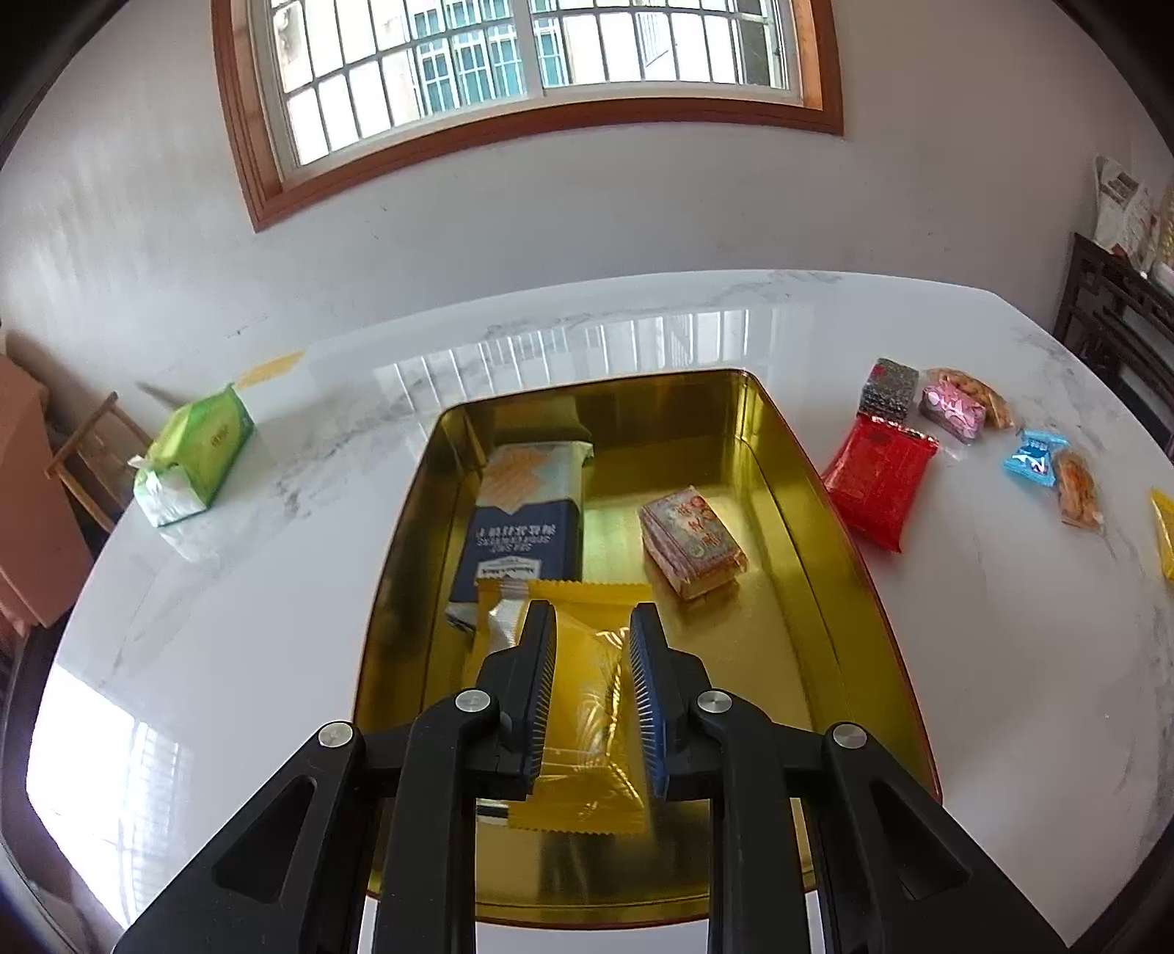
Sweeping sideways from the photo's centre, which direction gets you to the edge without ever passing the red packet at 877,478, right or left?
Left.
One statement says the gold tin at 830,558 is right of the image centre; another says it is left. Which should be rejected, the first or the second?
The second.
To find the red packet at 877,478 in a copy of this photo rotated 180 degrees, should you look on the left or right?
Left.
